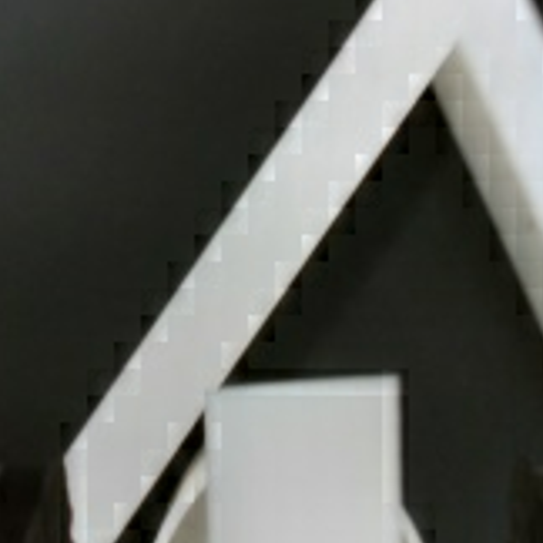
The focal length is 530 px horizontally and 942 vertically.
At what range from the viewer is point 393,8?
0.505 ft

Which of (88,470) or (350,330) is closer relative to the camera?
(88,470)

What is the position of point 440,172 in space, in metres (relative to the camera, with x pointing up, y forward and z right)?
(0.019, 0.185, 0.058)

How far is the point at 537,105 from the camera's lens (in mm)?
156

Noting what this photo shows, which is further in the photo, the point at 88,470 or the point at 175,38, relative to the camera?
the point at 175,38

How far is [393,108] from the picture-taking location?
0.155 metres

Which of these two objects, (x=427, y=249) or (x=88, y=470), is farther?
(x=427, y=249)

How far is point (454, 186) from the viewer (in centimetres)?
18.5

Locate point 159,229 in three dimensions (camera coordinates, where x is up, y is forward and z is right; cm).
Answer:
(0.8, 18.4, -3.9)

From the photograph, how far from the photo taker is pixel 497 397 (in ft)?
0.616

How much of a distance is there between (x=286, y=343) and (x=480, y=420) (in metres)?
0.069

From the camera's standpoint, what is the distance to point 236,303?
156 millimetres

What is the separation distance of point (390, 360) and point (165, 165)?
8.7cm

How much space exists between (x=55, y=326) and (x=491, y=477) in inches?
6.08

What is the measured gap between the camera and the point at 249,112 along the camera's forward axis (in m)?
0.184

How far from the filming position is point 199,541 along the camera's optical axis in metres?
0.178

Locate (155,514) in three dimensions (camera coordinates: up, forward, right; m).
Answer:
(-0.048, 0.186, -0.040)

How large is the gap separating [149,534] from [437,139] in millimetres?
126

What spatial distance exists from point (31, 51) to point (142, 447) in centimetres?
8.9

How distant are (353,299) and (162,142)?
0.242 feet

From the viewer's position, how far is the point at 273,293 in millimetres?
156
